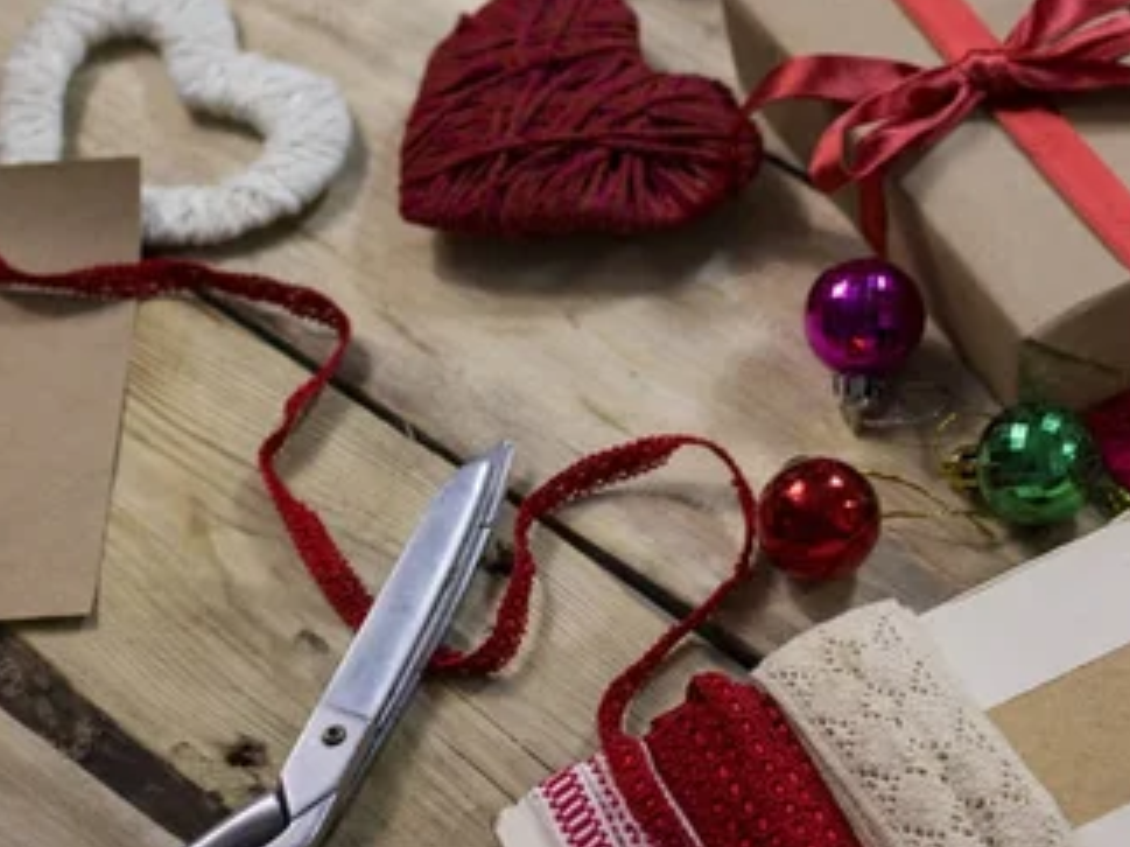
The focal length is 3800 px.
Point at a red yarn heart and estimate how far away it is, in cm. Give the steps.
Location: (565, 124)
Edge pixels: (411, 113), (757, 141)
Size in the image = sqrt((757 - 411)^2 + (141 - 113)^2) = 347 px
True size ≈ 10.1 cm
Distance = focal length * true size / size in the image = 3800 * 10.1 / 347 = 110.6 cm
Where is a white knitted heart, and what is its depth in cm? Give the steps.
Location: (197, 82)
Edge pixels: (29, 29), (337, 169)
Size in the image = sqrt((337 - 29)^2 + (169 - 29)^2) = 338 px
True size ≈ 10.2 cm
Distance = focal length * true size / size in the image = 3800 * 10.2 / 338 = 114.7 cm
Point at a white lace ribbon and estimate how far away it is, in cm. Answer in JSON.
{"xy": [963, 841], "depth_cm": 95.6}
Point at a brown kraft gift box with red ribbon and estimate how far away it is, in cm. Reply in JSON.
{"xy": [1019, 141], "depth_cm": 106.4}
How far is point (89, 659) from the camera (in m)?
1.040
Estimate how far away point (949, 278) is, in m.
1.064
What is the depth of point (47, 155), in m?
1.135
